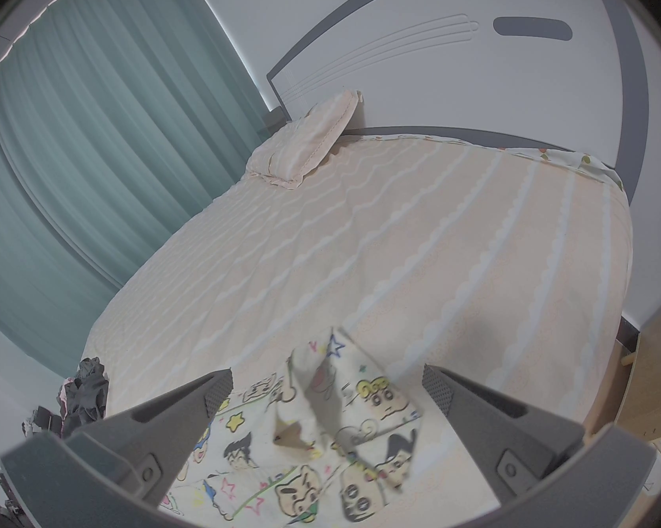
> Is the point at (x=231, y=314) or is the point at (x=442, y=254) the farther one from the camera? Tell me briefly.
Probably the point at (x=231, y=314).
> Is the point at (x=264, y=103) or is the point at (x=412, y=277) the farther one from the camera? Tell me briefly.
Probably the point at (x=264, y=103).
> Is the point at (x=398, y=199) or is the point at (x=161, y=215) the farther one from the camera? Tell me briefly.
Probably the point at (x=161, y=215).
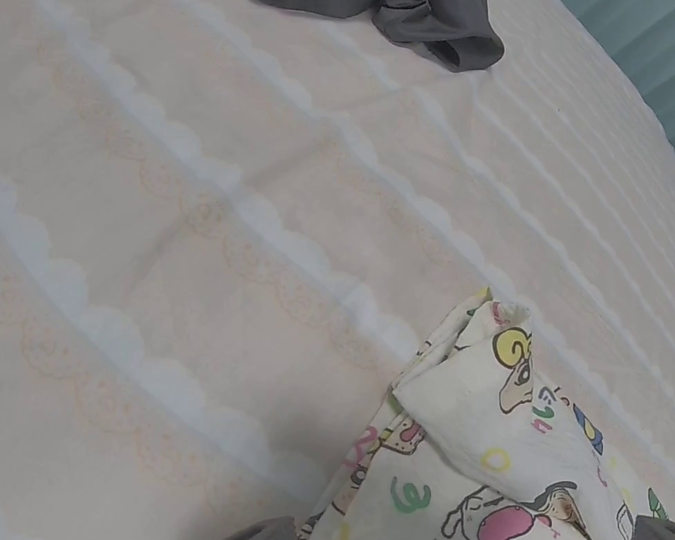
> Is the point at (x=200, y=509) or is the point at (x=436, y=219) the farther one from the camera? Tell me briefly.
Probably the point at (x=436, y=219).
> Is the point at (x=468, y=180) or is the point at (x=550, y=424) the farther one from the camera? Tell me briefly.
Probably the point at (x=468, y=180).
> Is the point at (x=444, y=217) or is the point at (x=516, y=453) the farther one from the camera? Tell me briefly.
Probably the point at (x=444, y=217).
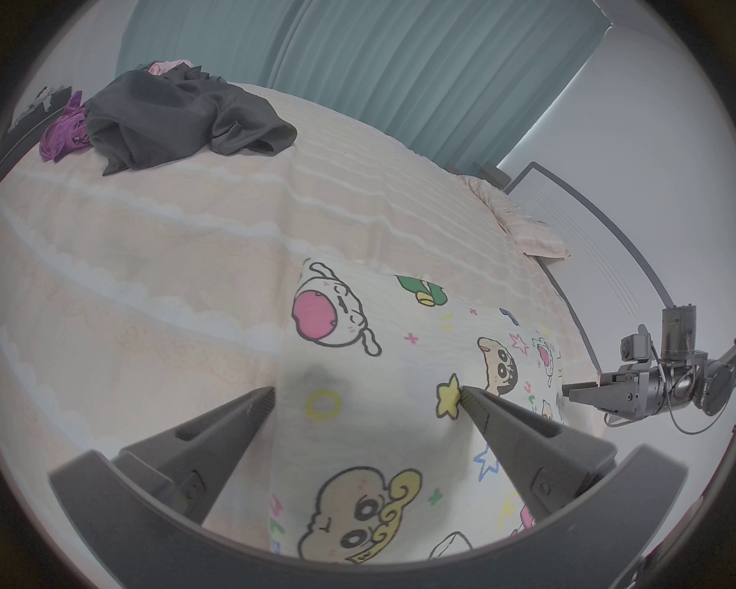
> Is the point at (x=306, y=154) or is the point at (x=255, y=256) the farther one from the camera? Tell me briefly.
Probably the point at (x=306, y=154).
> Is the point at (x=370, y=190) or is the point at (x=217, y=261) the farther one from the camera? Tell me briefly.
Probably the point at (x=370, y=190).
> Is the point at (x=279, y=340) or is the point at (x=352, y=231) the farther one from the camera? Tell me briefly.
Probably the point at (x=352, y=231).
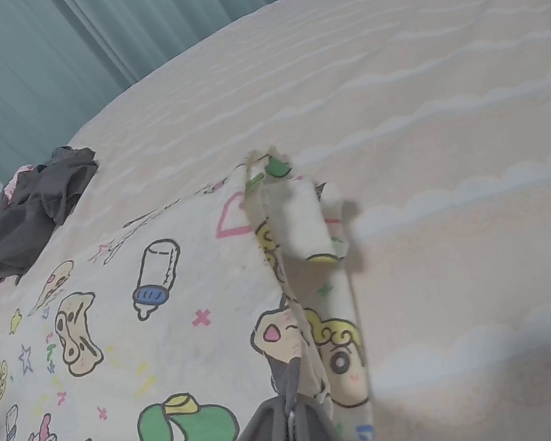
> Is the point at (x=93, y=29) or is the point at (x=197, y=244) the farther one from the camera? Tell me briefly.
Probably the point at (x=93, y=29).
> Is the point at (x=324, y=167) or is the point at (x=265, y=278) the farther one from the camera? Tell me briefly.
Probably the point at (x=324, y=167).
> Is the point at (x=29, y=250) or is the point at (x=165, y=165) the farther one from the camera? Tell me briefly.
Probably the point at (x=29, y=250).
